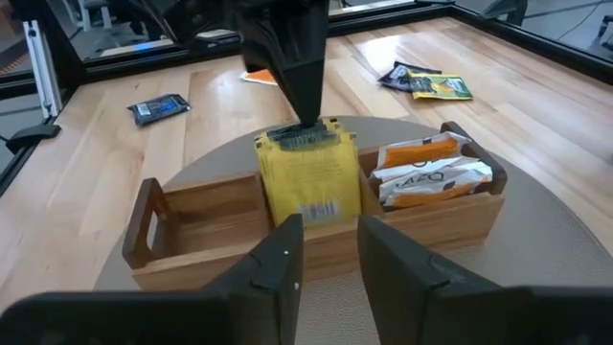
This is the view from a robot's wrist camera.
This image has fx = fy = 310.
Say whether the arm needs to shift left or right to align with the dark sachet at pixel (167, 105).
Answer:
left
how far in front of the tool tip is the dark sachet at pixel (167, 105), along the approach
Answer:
35.2 centimetres
